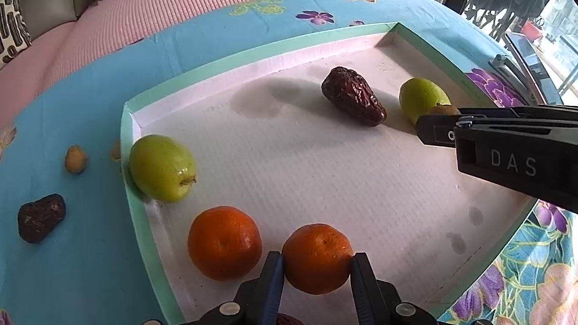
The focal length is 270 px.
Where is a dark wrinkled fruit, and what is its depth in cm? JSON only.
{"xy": [344, 86], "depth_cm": 18.0}
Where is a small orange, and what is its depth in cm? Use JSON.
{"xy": [224, 240], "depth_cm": 11.7}
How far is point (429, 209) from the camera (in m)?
0.171
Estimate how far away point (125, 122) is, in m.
0.153
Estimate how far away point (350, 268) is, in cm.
11.7
